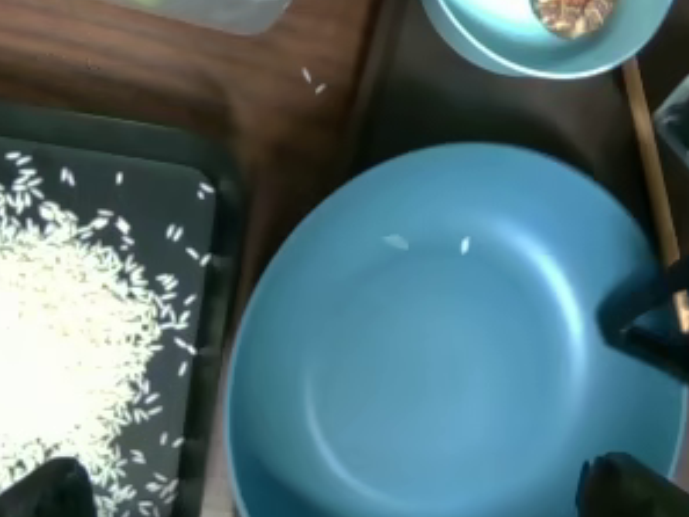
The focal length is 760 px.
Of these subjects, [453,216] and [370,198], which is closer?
[370,198]

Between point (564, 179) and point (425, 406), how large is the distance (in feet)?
0.394

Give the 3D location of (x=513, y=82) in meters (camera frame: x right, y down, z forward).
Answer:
(0.082, -0.085, 0.361)

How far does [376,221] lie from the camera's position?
0.330 m

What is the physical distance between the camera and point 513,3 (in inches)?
14.10

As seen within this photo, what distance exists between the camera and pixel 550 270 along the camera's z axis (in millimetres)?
356

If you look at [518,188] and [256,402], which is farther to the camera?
[518,188]

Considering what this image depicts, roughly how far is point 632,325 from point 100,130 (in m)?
0.246

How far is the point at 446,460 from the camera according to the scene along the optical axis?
0.352 meters

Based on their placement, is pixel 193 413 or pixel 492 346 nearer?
pixel 193 413

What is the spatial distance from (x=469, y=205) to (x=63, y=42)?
0.631 ft

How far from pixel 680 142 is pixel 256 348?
0.184m

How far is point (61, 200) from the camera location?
319mm

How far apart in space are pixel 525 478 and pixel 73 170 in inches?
9.77

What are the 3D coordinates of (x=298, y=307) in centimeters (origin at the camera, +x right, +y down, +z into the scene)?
(-2.0, 2.1, 32.5)

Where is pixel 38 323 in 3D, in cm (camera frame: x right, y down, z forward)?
(-12.9, 2.7, 31.7)

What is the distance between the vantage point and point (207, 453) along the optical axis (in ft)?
1.089

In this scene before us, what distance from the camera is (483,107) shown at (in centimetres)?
35.8

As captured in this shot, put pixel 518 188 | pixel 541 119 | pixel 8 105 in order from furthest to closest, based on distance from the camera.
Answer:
pixel 541 119
pixel 518 188
pixel 8 105

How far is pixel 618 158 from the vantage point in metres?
0.373

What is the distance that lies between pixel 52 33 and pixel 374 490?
0.247 metres

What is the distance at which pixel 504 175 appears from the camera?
331 millimetres

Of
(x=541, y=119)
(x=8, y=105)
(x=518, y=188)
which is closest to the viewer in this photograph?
(x=8, y=105)
